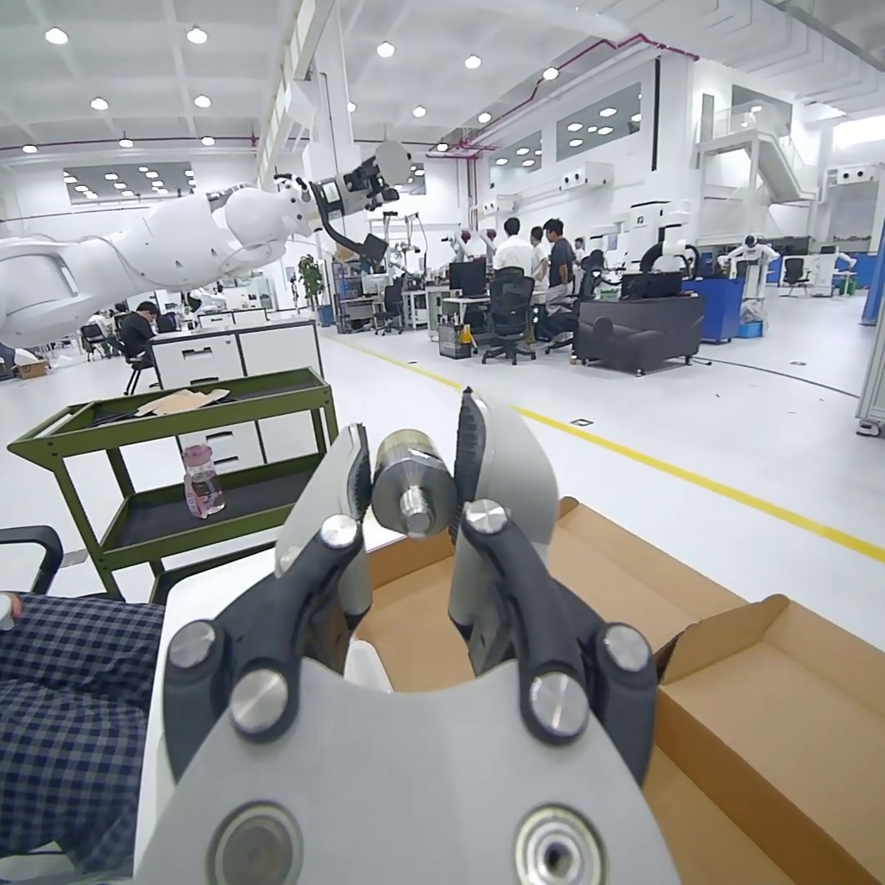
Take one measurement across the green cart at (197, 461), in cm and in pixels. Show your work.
True size ~ 65.9 cm
Endpoints: (75, 524), (331, 394)
Size in pixels = sqrt((331 - 75)**2 + (524 - 394)**2) = 287 px
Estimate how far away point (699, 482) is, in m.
1.676
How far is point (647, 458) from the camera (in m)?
1.902
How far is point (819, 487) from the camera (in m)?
1.515
